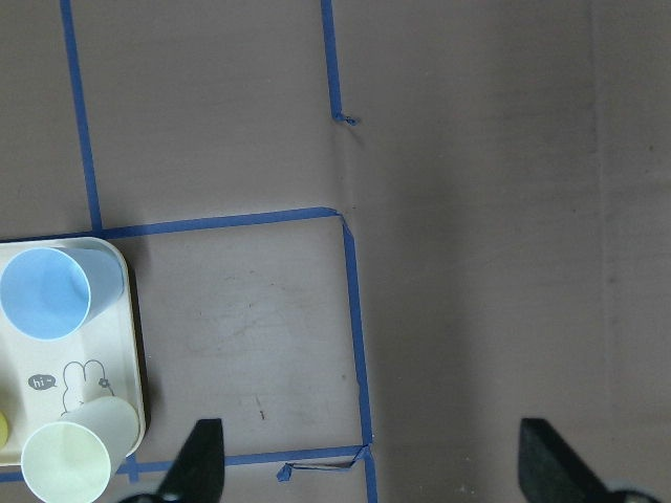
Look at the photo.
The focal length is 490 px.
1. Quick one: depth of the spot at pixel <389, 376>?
Approximately 47.6 cm.
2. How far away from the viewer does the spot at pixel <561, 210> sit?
Approximately 45.6 cm.
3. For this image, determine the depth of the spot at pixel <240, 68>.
Approximately 45.0 cm.
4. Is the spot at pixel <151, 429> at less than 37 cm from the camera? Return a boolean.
False
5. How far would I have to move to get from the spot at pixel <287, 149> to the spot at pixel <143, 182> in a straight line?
Approximately 14.2 cm.
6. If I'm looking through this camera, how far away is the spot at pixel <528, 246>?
Approximately 46.1 cm.
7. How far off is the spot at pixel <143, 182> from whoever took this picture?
Approximately 46.4 cm.
